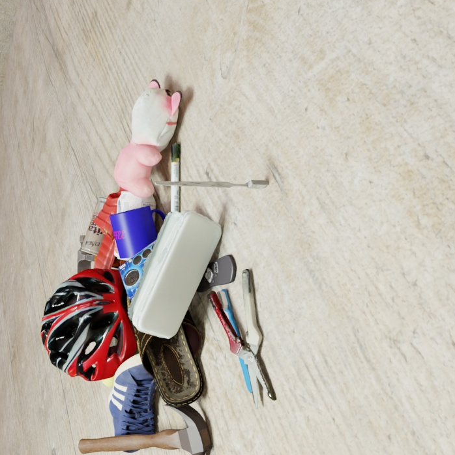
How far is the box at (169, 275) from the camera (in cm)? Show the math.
Edge pixels: (199, 213), (144, 333)
Physical span parallel to the image plane ≈ 21.9 cm
Span in pixels = √((199 - 144)² + (333 - 213)²) = 132 px
Focal length ≈ 600 px
Depth = focal length × physical span / span in pixels = 600 × 21.9 / 132 = 99.5 cm
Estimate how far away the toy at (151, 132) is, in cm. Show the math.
Edge pixels: (164, 88), (129, 192)
Physical span parallel to the image plane ≈ 21.0 cm
Span in pixels = √((164 - 129)² + (192 - 88)²) = 110 px
Depth = focal length × physical span / span in pixels = 600 × 21.0 / 110 = 114.5 cm
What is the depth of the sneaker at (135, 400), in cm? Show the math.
Edge pixels: (133, 356), (133, 434)
Physical span parallel to the image plane ≈ 15.0 cm
Span in pixels = 434 - 356 = 78 px
Depth = focal length × physical span / span in pixels = 600 × 15.0 / 78 = 115.4 cm
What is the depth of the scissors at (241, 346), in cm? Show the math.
Edge pixels: (246, 269), (271, 400)
Physical span parallel to the image plane ≈ 19.6 cm
Span in pixels = √((271 - 246)² + (400 - 269)²) = 133 px
Depth = focal length × physical span / span in pixels = 600 × 19.6 / 133 = 88.4 cm
